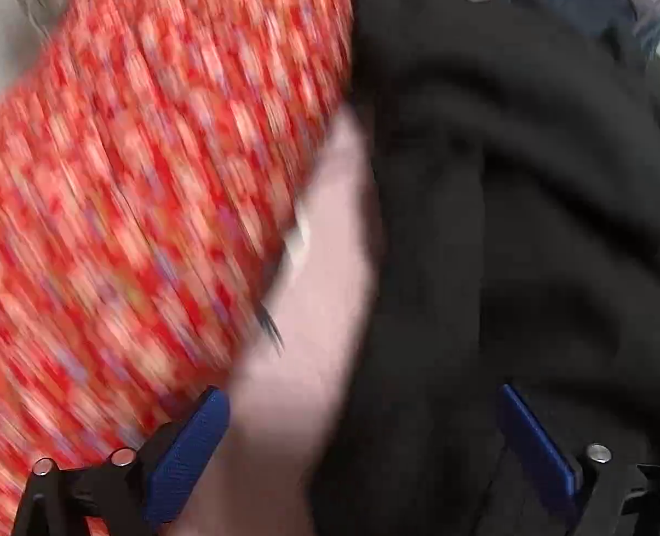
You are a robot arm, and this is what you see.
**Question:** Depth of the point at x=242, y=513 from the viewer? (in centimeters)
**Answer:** I'd estimate 14.2 cm.

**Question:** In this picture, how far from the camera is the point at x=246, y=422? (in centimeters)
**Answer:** Roughly 15.7 cm from the viewpoint.

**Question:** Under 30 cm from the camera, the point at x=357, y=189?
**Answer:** Yes

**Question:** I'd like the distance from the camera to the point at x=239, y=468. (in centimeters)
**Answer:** Looks like 15.0 cm.

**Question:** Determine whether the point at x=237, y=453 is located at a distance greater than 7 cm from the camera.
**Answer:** Yes

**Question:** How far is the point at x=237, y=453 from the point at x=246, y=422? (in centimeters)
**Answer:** About 1.8 cm apart.

